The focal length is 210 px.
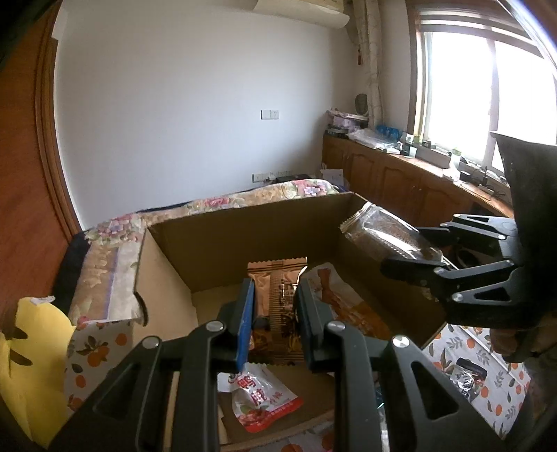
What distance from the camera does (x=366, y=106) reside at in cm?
177.9

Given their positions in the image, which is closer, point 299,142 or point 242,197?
point 242,197

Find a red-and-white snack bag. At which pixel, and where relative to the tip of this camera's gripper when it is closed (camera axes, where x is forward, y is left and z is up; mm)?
(259, 400), offset (34, 16, -136)

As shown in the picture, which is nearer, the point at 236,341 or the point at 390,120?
the point at 236,341

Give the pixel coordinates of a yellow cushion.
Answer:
(28,365)

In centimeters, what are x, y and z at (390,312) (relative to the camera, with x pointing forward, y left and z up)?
(26.6, -16.8, -12.0)

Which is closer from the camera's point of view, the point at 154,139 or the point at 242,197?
the point at 242,197

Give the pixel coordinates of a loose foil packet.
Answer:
(467, 374)

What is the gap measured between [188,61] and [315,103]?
1.23 meters

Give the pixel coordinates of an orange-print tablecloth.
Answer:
[97,348]

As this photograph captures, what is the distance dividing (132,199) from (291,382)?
6.309 feet

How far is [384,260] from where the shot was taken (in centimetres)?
14.3

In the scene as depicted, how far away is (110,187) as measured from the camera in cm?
140.4

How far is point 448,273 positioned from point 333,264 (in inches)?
10.09

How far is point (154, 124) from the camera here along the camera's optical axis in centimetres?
133.5

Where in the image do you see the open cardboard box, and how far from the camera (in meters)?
[244,240], 0.284 meters

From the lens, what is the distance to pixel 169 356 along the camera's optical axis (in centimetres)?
6.3

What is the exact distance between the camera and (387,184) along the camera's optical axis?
1449 mm

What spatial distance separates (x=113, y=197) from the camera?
1460 millimetres

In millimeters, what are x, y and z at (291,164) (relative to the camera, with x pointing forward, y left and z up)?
(2054, -149, 661)

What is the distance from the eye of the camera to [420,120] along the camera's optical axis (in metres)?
1.37

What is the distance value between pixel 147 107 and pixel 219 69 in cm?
64.6

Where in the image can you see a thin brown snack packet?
[279, 278]
